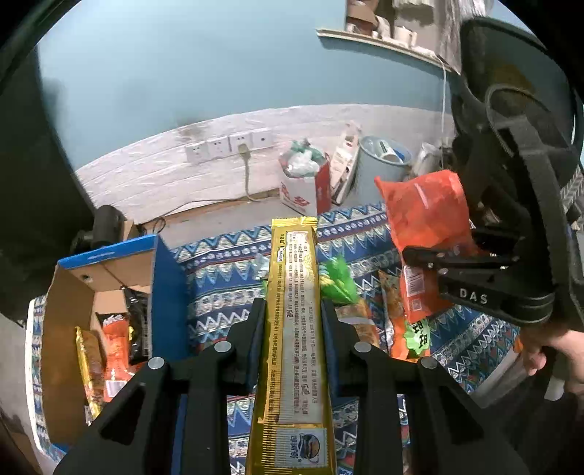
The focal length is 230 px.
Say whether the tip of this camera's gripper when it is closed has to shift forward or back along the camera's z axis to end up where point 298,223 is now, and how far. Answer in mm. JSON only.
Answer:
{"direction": "forward", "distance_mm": 44}

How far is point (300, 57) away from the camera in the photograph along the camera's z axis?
0.592m

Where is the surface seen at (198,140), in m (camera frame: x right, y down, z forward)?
(-0.348, -0.396, 0.731)

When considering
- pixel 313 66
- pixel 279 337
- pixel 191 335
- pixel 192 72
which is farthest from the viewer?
pixel 313 66

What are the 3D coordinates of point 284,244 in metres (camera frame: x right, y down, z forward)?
(-0.004, 0.000, 0.154)

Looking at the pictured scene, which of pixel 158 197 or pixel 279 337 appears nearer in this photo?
pixel 279 337

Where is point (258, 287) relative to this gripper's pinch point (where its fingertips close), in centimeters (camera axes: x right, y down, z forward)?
(-4.9, 3.0, 20.5)

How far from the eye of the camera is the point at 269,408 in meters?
0.069

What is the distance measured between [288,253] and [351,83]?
91.3 cm

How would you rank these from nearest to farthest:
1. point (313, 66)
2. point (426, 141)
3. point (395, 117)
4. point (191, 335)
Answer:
1. point (191, 335)
2. point (313, 66)
3. point (395, 117)
4. point (426, 141)

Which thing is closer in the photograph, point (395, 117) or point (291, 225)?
point (291, 225)

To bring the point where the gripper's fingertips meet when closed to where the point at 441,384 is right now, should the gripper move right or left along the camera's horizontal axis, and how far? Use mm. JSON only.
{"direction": "right", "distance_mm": 52}

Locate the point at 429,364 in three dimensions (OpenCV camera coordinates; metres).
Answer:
(0.052, 0.044, 0.063)

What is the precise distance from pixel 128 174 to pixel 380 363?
3.271ft

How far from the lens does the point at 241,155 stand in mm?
848

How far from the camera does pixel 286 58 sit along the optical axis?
1.919 feet

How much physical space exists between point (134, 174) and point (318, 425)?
0.984 meters

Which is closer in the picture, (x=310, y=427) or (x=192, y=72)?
(x=310, y=427)

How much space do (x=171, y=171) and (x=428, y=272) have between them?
0.919 meters

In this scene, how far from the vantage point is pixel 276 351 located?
0.091 metres

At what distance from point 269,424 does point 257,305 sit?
59 millimetres

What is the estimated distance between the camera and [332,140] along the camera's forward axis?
2.941ft

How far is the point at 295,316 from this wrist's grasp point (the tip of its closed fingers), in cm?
2.3

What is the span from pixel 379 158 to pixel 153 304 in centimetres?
86.4

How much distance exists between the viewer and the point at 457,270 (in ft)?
0.396

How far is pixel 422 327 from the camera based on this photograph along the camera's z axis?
10.03 inches

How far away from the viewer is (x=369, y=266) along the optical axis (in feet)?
1.236
